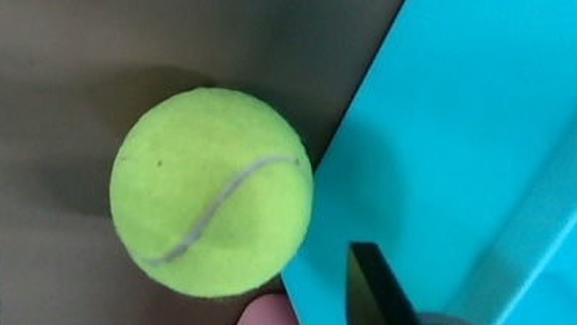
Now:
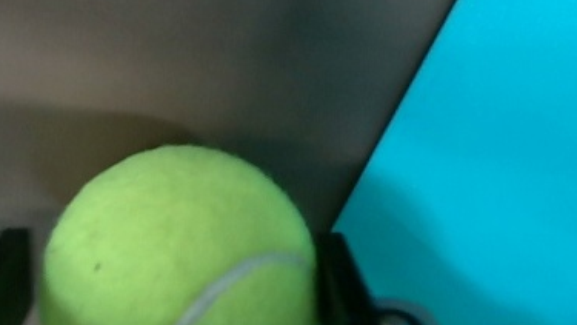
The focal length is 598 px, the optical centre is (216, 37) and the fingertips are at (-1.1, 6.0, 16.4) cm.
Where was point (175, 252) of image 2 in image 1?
[214, 152]
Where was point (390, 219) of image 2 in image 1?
[365, 155]
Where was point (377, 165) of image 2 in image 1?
[354, 113]
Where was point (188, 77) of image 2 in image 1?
[213, 40]
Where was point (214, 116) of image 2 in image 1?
[232, 70]
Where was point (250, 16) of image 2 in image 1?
out of view
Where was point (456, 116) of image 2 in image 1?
[415, 77]
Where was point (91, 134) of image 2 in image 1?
[141, 83]
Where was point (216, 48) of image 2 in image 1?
[234, 19]
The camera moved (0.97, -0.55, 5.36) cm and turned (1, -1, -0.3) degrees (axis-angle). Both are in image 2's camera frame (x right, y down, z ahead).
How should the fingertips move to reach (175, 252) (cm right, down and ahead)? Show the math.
Same point in image 1: (214, 152)
Lens distortion: small
Without the rotation = (214, 152) rotated by (-1, 1, 0.3) degrees = (224, 163)
Parallax in y = 163 - 252 = -89 px
Pixels from centre = 163 - 37 = 126 px
Depth = (focal length × move down - pixels from centre × move ahead) / parallax = (598 × (-0.55) - 126 × 5.36) / (-89) = (-328.9 - 675.36) / (-89) = -1004.26 / (-89) = 11.3 cm
Right of the camera = (x - centre x) × depth / focal length = (175 - 216) × 11.3 / 598 = -0.8 cm
Down from the camera = (y - centre y) × depth / focal length = (252 - 37) × 11.3 / 598 = 4.1 cm
Offset = (right, down, depth) - fingertips = (-0.8, 4.1, 11.3) - (-1.1, 6.0, 16.4) = (0.3, -1.9, -5.1) cm
Between the fingers? no
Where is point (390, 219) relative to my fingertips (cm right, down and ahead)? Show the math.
Same point in image 1: (365, 155)
Lens distortion: small
Without the rotation = (365, 155) rotated by (-1, 1, 0.3) degrees = (376, 167)
Parallax in y = 167 - 219 = -52 px
Pixels from centre = 167 - 37 = 130 px
Depth = (focal length × move down - pixels from centre × move ahead) / parallax = (598 × (-0.55) - 130 × 5.36) / (-52) = (-328.9 - 696.8) / (-52) = -1025.7 / (-52) = 19.7 cm
Right of the camera = (x - centre x) × depth / focal length = (390 - 216) × 19.7 / 598 = 5.7 cm
Down from the camera = (y - centre y) × depth / focal length = (219 - 37) × 19.7 / 598 = 6.0 cm
Offset = (right, down, depth) - fingertips = (5.7, 6.0, 19.7) - (-1.1, 6.0, 16.4) = (6.8, 0.0, 3.3) cm
Between the fingers? no
